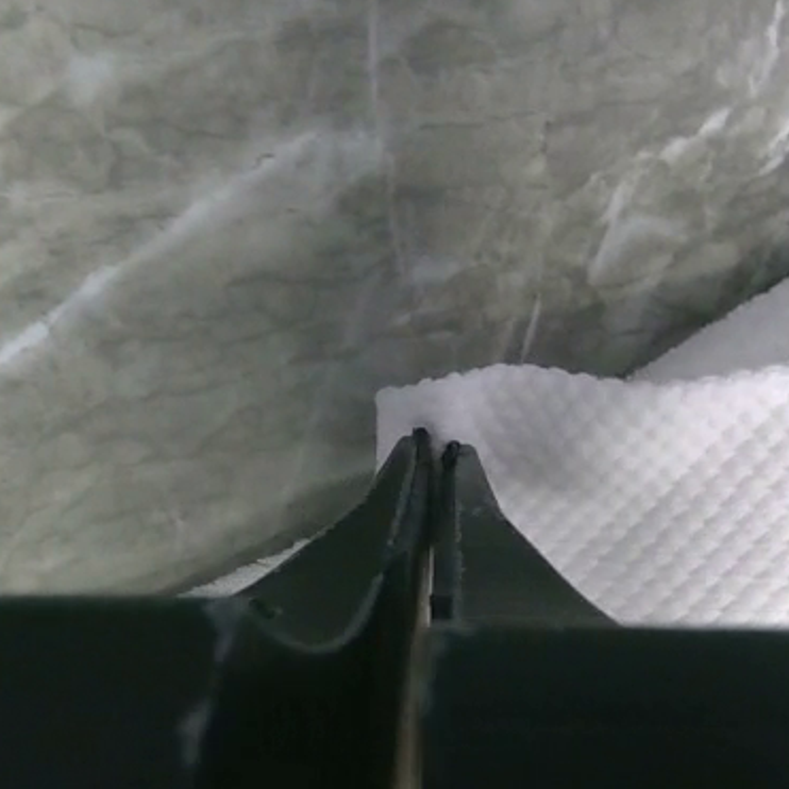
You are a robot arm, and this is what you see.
The gap between the jaw tips and the cloth at 756,483 is about 6.0 cm.
